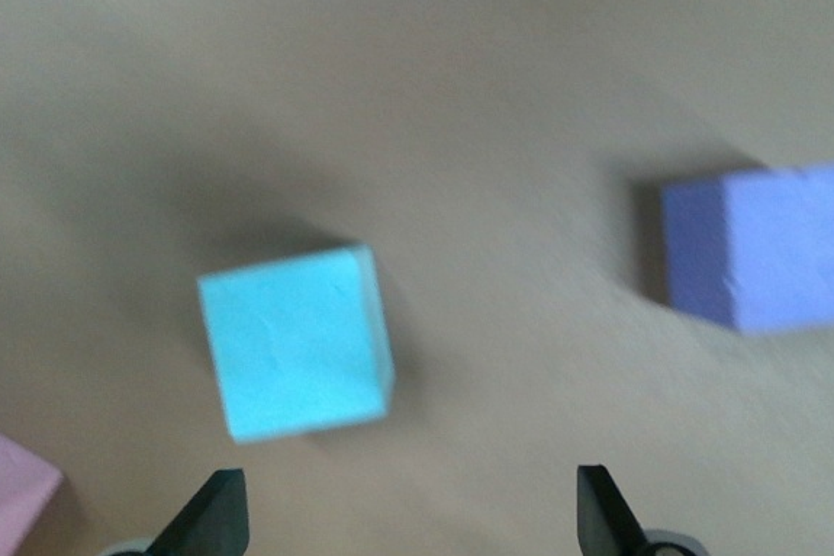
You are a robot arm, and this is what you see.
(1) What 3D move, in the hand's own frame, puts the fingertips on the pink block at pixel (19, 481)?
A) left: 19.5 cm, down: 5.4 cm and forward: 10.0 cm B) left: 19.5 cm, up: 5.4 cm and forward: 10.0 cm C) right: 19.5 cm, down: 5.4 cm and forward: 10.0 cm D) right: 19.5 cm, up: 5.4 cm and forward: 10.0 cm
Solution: A
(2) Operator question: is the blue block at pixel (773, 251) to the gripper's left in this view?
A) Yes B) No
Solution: B
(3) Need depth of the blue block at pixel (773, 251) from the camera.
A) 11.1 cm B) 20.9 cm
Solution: B
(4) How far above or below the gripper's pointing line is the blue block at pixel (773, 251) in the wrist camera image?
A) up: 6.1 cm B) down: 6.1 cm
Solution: A
